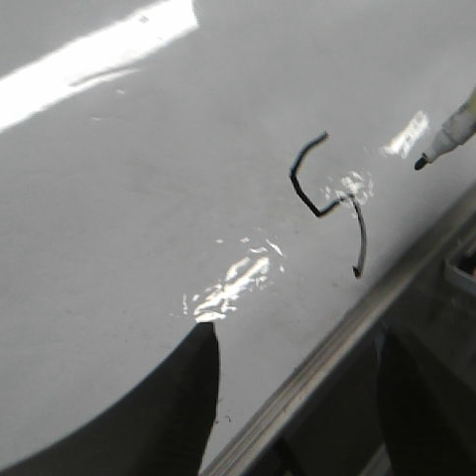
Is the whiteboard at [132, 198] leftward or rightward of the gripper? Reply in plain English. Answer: For alignment with the whiteboard at [132, 198], the direction of travel is left.
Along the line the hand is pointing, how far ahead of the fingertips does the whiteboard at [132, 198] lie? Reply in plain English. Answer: Looking down the gripper's axis, the fingertips are behind the whiteboard at [132, 198] by 0.171 m.
